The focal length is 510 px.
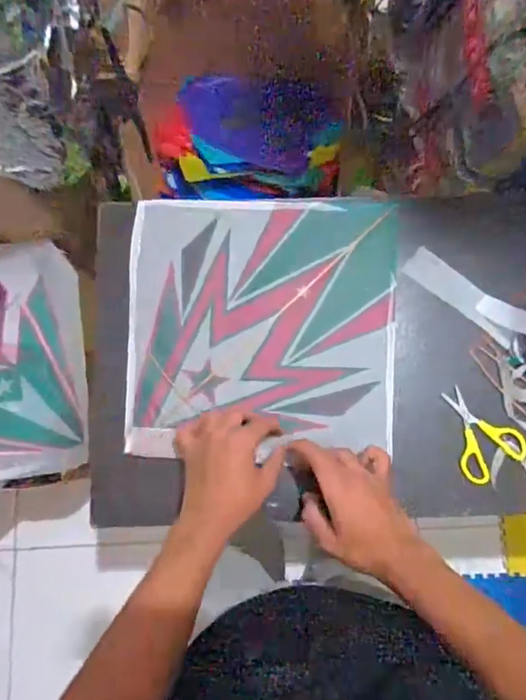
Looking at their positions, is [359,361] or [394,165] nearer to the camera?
[359,361]

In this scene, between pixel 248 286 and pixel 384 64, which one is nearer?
pixel 248 286

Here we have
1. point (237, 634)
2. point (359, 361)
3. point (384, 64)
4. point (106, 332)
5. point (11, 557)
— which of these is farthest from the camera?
point (11, 557)

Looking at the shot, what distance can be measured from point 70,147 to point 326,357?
45.8 centimetres

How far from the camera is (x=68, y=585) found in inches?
53.64

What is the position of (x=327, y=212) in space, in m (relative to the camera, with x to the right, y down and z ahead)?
(0.081, -0.174, 0.649)

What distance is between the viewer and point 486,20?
0.841 metres

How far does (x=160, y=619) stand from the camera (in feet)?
1.358

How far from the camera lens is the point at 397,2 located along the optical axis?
1.113 metres

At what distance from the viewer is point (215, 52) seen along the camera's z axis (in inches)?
49.26

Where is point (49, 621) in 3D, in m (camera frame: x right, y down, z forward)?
(-0.547, 0.698, 1.333)

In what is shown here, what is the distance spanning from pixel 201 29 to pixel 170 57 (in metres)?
0.099

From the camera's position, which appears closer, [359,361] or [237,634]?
[237,634]

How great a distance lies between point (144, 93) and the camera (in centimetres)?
125.1

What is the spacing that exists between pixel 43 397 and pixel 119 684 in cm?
63.1

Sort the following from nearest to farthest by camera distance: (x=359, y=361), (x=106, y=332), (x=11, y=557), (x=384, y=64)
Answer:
(x=359, y=361) < (x=106, y=332) < (x=384, y=64) < (x=11, y=557)

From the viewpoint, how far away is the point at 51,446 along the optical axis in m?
0.898

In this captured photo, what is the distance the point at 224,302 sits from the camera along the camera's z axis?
2.090 ft

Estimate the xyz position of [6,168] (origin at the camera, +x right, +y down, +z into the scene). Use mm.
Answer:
(-357, -253, 713)

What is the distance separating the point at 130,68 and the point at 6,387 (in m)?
0.801

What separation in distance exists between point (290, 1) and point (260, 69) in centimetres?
15.9

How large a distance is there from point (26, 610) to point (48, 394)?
0.734 metres

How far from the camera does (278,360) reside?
24.74 inches
